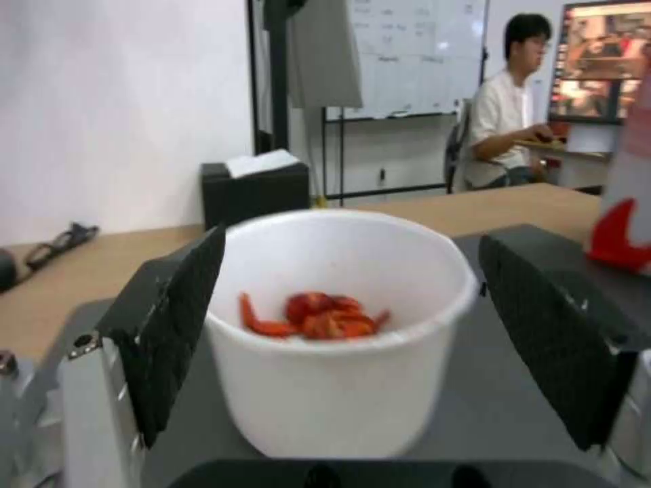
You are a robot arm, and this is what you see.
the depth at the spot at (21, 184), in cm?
57.8 centimetres.

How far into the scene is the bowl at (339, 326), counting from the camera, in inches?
13.3 inches.

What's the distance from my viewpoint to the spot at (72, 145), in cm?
59.1 centimetres.

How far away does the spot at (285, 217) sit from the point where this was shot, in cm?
37.0 centimetres.

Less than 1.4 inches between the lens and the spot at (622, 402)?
No.

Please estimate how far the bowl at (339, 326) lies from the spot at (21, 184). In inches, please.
24.4 inches.

